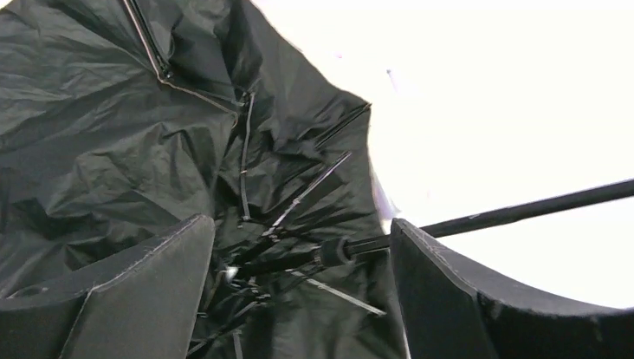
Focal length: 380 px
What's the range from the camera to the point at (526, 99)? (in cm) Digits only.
71.9
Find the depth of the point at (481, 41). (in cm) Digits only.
76.7
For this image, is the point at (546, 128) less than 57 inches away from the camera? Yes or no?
Yes
